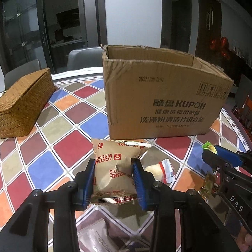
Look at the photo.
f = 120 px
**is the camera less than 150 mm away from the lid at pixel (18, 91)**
Nope

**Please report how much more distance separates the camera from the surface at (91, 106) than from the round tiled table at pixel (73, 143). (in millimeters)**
It's 85 mm farther away.

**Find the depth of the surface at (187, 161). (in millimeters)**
That's 199 mm.

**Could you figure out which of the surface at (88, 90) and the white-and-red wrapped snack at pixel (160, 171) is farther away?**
I'd go with the surface at (88, 90).

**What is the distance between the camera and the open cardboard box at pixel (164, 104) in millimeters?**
171 mm or so.

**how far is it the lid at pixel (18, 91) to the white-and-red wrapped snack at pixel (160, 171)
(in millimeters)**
~393 mm

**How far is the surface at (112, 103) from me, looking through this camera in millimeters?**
Close to 162 mm.

